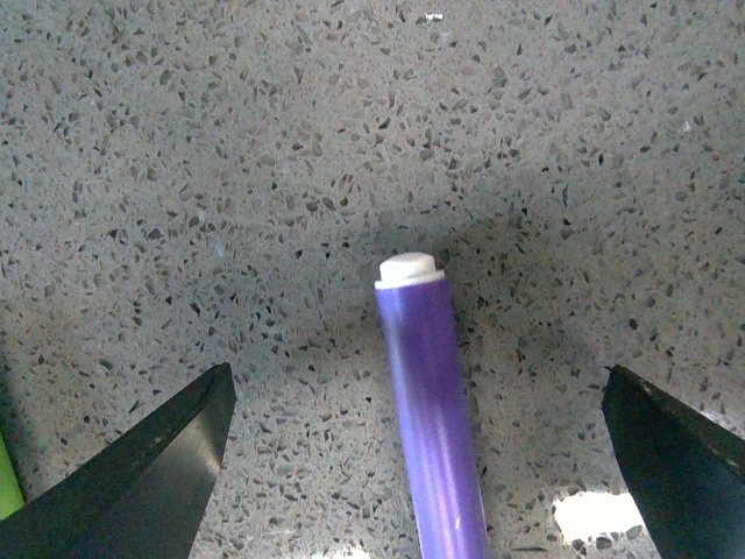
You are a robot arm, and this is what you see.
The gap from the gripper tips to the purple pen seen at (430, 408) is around 7 mm.
